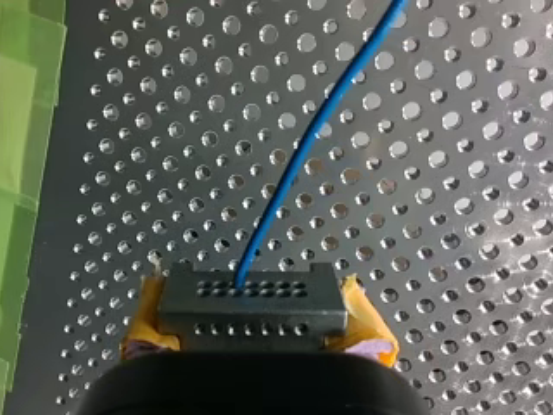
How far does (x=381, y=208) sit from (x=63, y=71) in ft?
0.64

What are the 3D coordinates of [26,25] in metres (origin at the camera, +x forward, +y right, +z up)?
(0.289, -0.141, 0.103)

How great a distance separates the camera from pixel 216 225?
0.30 meters

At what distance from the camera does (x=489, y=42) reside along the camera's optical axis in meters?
0.26

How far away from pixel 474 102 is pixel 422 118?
0.03m

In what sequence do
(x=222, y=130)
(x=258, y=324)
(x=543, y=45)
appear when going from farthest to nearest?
(x=222, y=130)
(x=543, y=45)
(x=258, y=324)

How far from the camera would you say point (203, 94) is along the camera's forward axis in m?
0.28

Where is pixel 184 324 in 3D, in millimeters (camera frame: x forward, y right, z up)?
(123, -22, -28)

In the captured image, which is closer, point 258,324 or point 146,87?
point 258,324

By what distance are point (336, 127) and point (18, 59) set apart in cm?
18.6

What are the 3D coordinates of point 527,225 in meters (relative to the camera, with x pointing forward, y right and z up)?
(0.277, 0.129, -0.010)

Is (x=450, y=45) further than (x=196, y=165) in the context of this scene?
No

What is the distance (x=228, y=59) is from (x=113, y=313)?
0.583 ft

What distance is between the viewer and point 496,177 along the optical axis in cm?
27.3

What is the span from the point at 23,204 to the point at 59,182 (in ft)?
0.10

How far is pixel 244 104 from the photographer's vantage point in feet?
0.93

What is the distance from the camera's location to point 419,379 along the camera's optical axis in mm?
311

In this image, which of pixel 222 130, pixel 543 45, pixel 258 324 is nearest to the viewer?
pixel 258 324

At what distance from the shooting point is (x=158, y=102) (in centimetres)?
29.0

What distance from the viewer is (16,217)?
0.33 metres

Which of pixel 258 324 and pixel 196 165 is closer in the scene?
pixel 258 324

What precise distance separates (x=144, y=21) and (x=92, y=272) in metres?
0.16

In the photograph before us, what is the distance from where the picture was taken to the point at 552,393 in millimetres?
300
